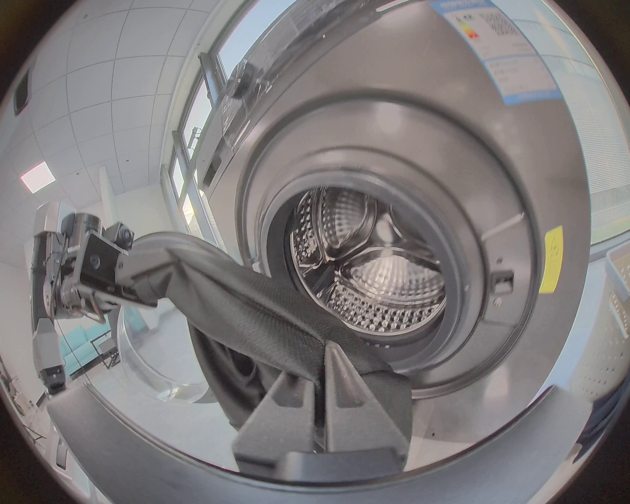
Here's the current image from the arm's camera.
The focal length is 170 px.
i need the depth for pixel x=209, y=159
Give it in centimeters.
Roughly 28.1 centimeters.
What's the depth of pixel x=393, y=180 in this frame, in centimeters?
Roughly 13.4 centimeters.
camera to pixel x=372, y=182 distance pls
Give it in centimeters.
Roughly 14.3 centimeters.
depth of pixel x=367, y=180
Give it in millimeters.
Roughly 145 millimeters.
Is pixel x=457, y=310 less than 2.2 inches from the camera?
Nope.
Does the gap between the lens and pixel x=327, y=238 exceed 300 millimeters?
Yep.
